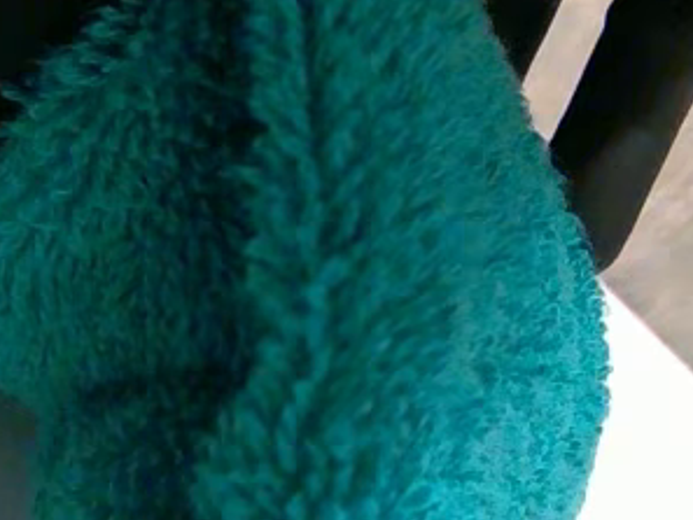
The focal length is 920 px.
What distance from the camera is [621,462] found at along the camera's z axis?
1.091ft

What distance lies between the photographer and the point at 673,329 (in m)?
0.632

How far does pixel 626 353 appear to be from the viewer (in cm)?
50.3

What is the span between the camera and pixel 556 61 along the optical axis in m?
0.682
